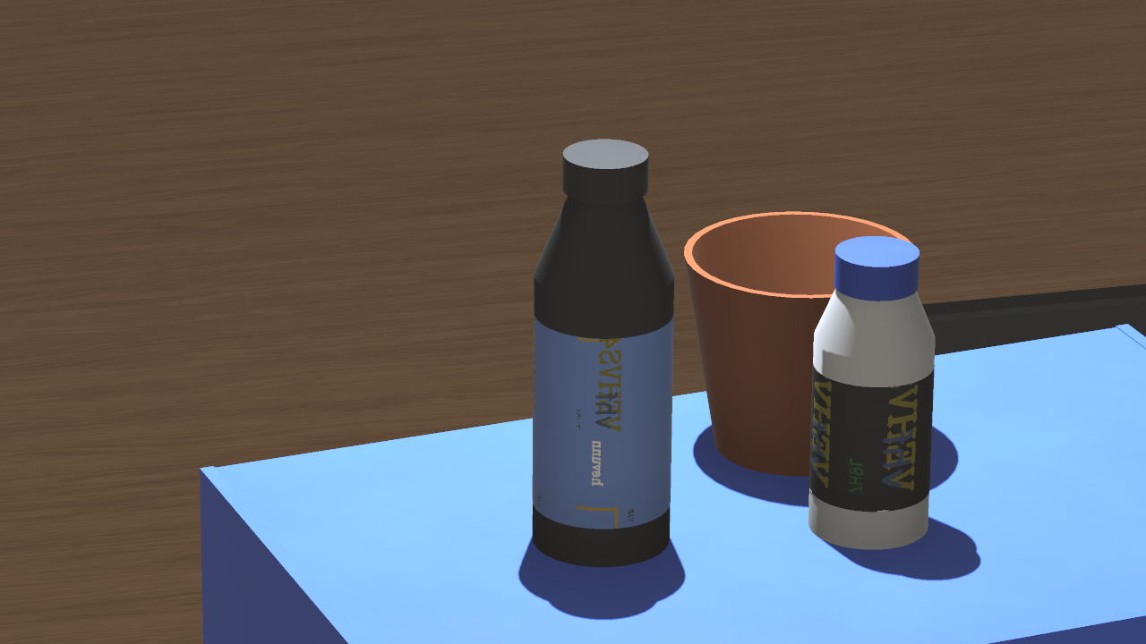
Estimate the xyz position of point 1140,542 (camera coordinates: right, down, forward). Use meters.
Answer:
(0.204, 0.080, 1.862)

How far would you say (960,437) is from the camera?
76.70 inches

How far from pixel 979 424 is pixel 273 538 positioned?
284 millimetres

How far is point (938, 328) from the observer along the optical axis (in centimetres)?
408.9

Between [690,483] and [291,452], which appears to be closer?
[690,483]

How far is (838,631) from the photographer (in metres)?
1.79

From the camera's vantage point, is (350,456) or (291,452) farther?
(291,452)

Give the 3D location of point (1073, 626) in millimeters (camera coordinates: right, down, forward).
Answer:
(174, 106, 1797)

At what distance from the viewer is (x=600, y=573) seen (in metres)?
1.83

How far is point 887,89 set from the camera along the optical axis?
20.298ft

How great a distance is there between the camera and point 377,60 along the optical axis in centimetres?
626.8

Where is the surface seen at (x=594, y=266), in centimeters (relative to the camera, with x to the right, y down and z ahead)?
(0.8, -1.9, 180.0)

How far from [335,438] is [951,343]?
1241 millimetres

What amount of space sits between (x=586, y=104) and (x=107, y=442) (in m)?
1.12

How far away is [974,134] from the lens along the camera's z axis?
6047 mm

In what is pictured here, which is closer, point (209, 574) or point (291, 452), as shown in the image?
point (209, 574)

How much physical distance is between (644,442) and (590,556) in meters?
0.05

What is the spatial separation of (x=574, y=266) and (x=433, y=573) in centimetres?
12.3

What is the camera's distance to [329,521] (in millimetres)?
1873

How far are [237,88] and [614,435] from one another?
4.38 m

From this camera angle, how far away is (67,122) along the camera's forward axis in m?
6.05
